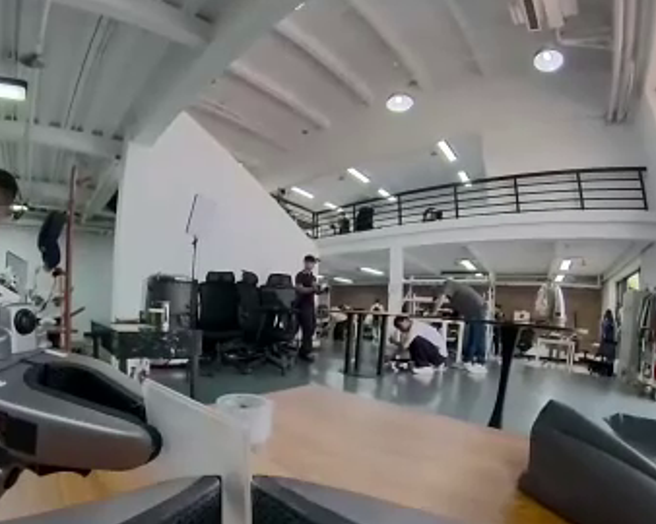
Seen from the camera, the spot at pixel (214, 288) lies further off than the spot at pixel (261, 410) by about 256 cm.
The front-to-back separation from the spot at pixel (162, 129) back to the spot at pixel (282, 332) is 112 cm.
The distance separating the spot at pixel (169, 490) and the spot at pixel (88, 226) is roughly 490 cm.
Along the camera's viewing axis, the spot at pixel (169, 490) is 7 cm out.
